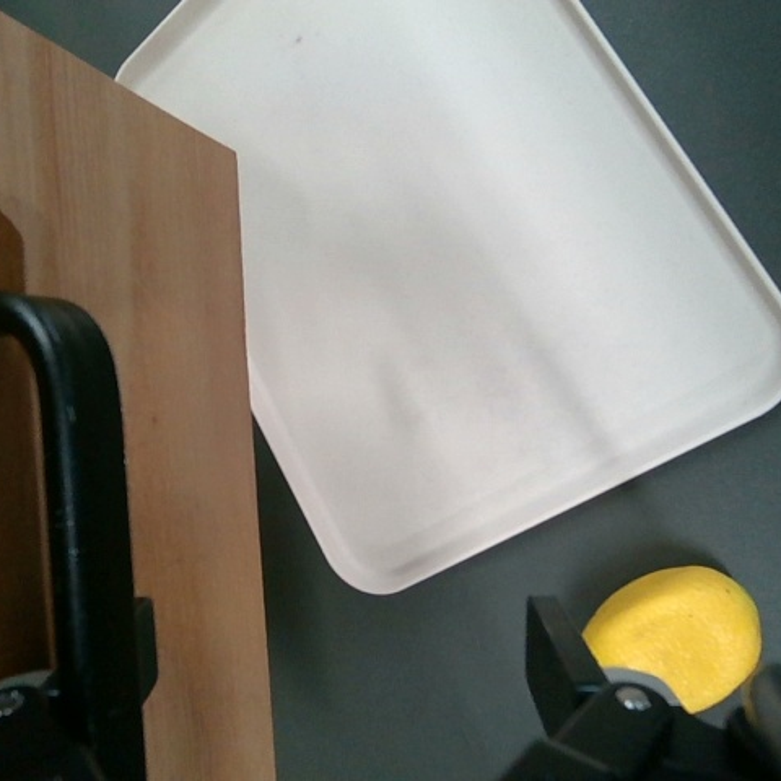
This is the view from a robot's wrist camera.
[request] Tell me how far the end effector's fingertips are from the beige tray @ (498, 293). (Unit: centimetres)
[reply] 22.2
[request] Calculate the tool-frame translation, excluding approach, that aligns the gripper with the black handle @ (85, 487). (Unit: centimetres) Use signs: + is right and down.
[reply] (-4.0, -4.2)
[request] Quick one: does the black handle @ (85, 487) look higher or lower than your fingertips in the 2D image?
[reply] higher
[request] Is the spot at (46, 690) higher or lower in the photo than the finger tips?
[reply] lower
